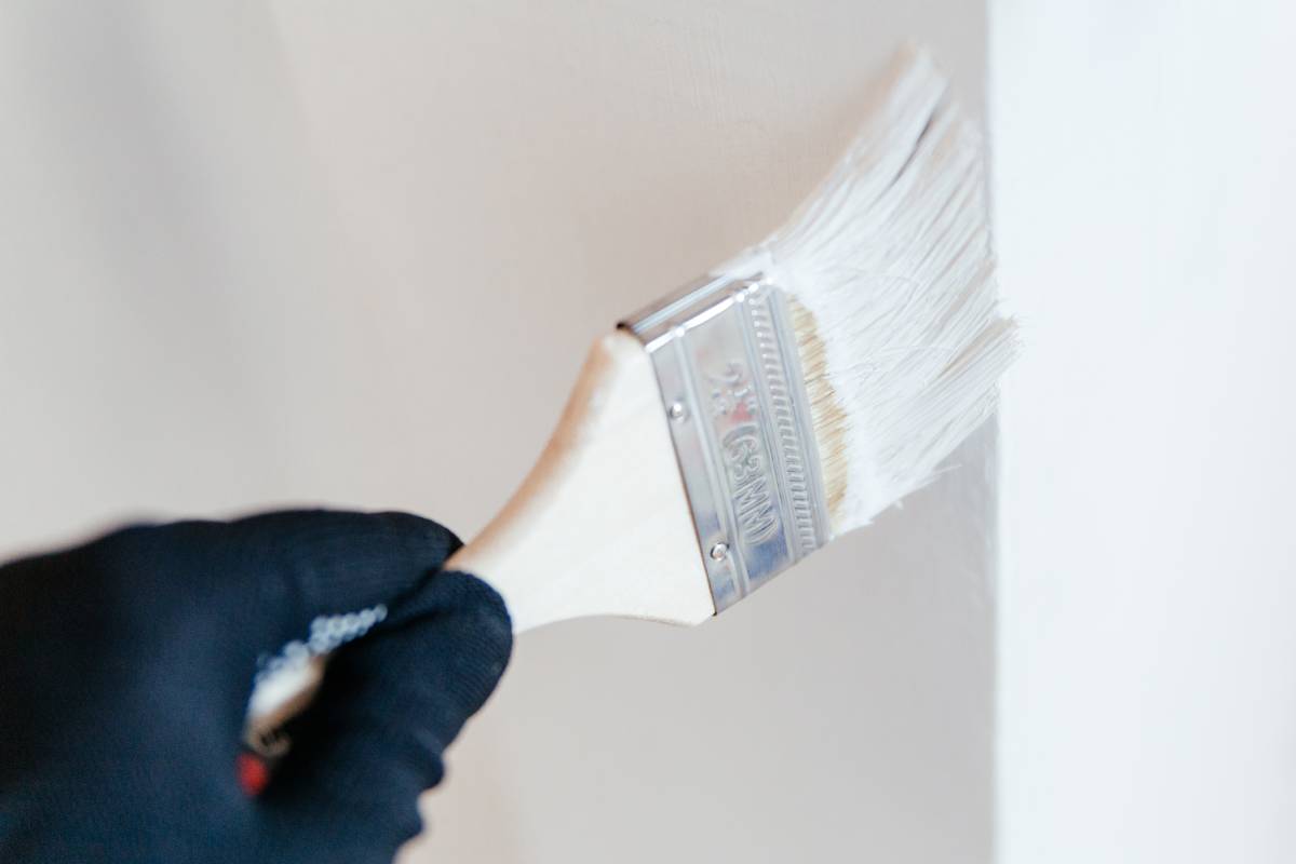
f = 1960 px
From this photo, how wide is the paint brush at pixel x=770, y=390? 6.1 cm
